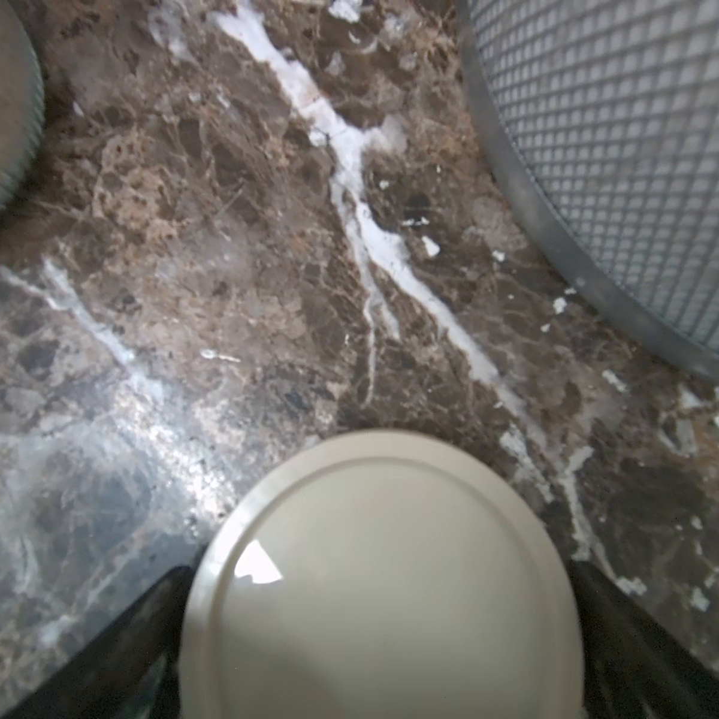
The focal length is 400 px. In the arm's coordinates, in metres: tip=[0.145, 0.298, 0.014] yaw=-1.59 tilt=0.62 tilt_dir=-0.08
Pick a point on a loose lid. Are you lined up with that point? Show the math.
Loose lid: pixel (381, 547)
Where the gripper would land if lowered straight down: (384, 587)
Gap right in the image ≈ -0.001 m
Gap up in the image ≈ 0.011 m
Image right, in the arm's axes = (cos(yaw), sin(yaw)) = (cos(-1.59), sin(-1.59)) = (-0.019, -1.000)
Image up, in the arm's axes = (-sin(yaw), cos(yaw)) = (1.000, -0.019)
Move = gap right · image right + gap up · image up = -0.001 · (-0.019, -1.000) + 0.011 · (1.000, -0.019) = (0.011, 0.001) m
Target = tip + move = (0.145, 0.298) + (0.011, 0.001) = (0.156, 0.299) m
Distance to move = √(0.011² + 0.001²) = 0.011 m
Lined up (within 0.02 m)? 0.011 < 0.02, so yes
